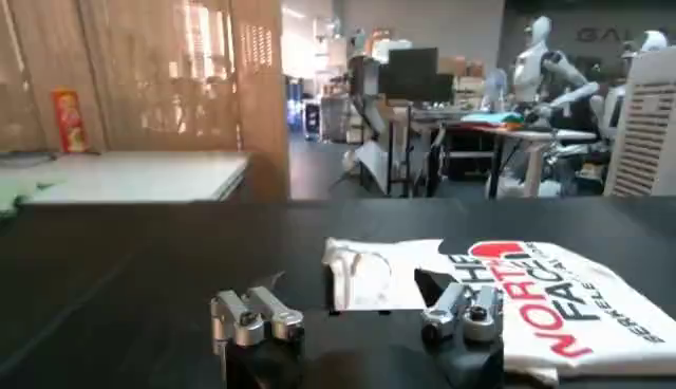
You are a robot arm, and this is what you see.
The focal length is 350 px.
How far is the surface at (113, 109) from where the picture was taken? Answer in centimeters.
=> 131.2
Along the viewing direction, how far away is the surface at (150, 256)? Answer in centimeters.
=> 48.1
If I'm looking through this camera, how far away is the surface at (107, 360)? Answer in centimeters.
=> 29.6
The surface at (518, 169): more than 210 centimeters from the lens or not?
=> Yes
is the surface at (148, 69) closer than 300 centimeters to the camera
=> Yes
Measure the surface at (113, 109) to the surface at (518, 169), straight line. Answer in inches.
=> 120.0
